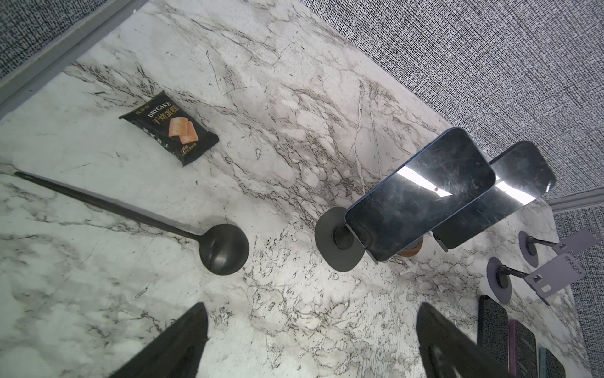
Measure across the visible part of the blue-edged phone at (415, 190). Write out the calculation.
True span ~ 6.8 cm
Opposite edges: (399, 168), (439, 223)
Span in pixels = sqrt((439 - 399)**2 + (223 - 168)**2) = 68 px
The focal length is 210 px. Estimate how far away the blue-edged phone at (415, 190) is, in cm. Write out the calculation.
Distance from the camera = focal length * true span / span in pixels = 210 * 6.8 / 68 = 21.0 cm
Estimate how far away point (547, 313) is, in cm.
48.3
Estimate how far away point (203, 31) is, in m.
0.29
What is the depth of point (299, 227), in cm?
27.5
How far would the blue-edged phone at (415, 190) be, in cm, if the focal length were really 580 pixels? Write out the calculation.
Distance from the camera = focal length * true span / span in pixels = 580 * 6.8 / 68 = 58.0 cm
